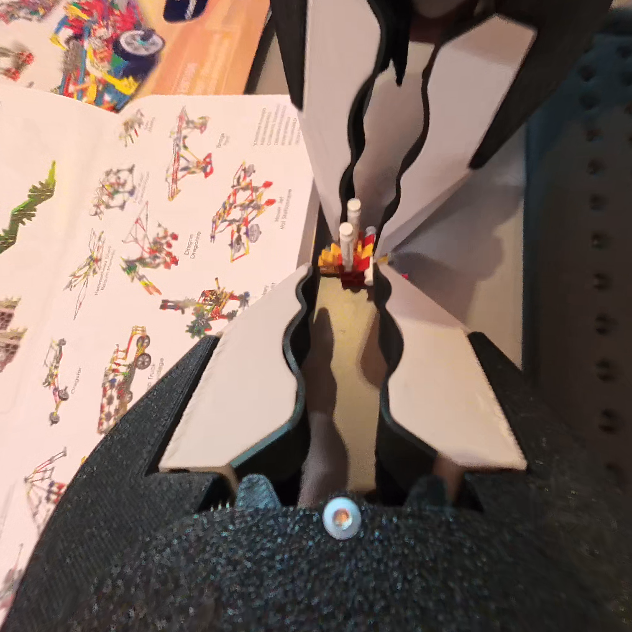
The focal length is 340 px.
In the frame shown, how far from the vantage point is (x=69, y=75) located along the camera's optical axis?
24.7cm

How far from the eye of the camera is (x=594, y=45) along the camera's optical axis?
7.15 inches

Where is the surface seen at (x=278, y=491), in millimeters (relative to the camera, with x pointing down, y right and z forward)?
(80, -15, 161)

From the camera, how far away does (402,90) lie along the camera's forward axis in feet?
0.707

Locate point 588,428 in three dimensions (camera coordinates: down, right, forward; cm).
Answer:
(4.8, 11.9, 13.7)

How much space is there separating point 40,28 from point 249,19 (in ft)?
0.516

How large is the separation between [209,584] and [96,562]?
0.020 m

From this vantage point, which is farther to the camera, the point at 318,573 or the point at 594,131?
the point at 594,131

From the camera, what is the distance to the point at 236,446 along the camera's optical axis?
6.9cm

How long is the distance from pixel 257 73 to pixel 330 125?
0.153m

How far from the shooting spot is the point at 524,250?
17.5cm

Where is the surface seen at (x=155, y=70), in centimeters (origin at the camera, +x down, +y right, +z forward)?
(-16.5, -10.5, 23.0)

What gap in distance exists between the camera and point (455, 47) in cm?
9.4

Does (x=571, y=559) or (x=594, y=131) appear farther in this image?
(x=594, y=131)

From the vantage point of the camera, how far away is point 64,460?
173 mm

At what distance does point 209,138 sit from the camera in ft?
0.673

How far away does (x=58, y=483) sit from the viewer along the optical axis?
17.1 cm

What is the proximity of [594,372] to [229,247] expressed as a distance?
190mm

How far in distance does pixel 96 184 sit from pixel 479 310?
0.230 meters

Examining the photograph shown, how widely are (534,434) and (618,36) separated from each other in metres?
0.270
